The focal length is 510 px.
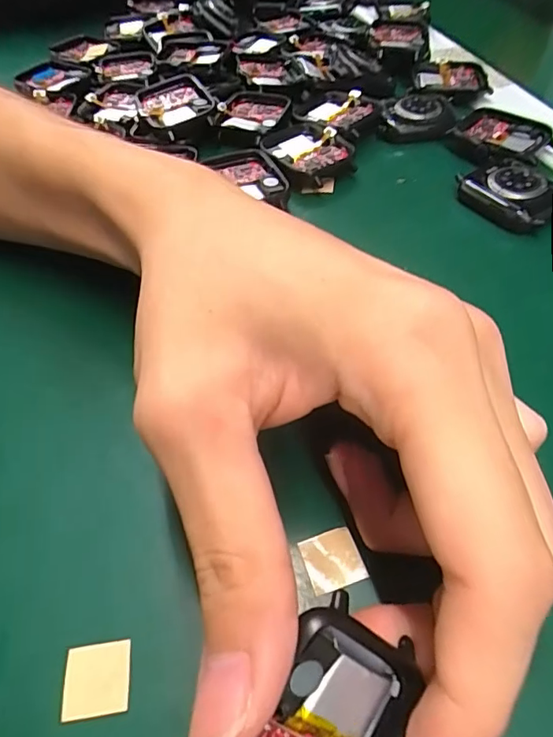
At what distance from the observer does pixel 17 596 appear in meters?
0.136

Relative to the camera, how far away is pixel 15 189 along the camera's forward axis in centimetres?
18.2

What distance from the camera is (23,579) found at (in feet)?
0.454

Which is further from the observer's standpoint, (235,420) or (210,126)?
(210,126)

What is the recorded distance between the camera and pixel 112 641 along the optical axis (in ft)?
0.420

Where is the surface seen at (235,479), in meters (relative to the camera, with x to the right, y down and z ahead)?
(-0.008, 0.023, 0.106)

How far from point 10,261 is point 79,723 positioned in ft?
0.596

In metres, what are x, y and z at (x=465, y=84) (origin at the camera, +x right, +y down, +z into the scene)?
(0.113, -0.170, 0.304)

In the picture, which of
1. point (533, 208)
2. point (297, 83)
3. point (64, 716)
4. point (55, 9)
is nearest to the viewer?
point (64, 716)

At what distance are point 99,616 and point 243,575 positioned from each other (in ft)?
0.190

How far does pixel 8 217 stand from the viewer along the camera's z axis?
192 mm

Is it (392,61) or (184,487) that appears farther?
(392,61)

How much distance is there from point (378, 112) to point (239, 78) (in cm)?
9.0

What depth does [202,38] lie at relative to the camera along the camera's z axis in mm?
332

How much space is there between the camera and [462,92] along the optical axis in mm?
296

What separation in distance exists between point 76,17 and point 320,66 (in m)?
0.226

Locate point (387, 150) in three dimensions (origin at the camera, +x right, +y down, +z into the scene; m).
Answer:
(0.060, -0.118, 0.275)

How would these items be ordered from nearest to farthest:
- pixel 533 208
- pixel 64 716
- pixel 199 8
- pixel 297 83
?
pixel 64 716
pixel 533 208
pixel 297 83
pixel 199 8

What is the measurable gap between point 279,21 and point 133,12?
11.8 centimetres

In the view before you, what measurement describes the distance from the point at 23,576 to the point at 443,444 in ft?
0.389

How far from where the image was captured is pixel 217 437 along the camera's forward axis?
0.353 ft

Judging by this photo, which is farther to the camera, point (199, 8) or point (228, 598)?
point (199, 8)

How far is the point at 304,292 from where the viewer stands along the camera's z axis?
0.111 metres
